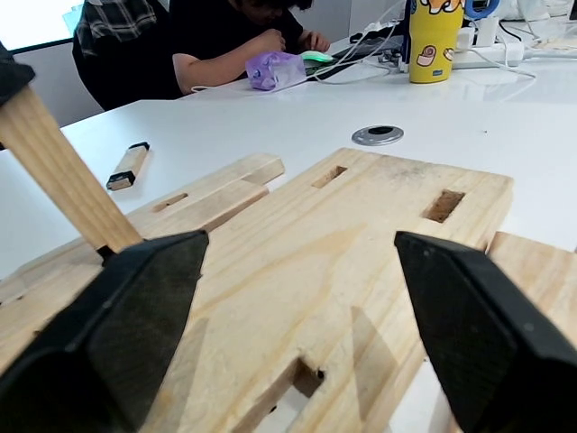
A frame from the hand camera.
Tell me the distance from the viewpoint to the crossbar seen at x=56, y=171.
Answer:
0.147 m
Tell me the distance from the viewpoint to point x=336, y=208.
Answer:
0.178 m
Which of point x=313, y=318 and point x=474, y=227 is at the front, depth-wise?
Answer:
Point x=313, y=318
Is point x=270, y=339 located more distant from the camera compared to point x=465, y=305?
Answer:
Yep
Need depth of point x=286, y=290 from the camera.
Answer:
0.132 m
Along the viewing direction, how far away is point x=550, y=97?
Answer:
0.336 m
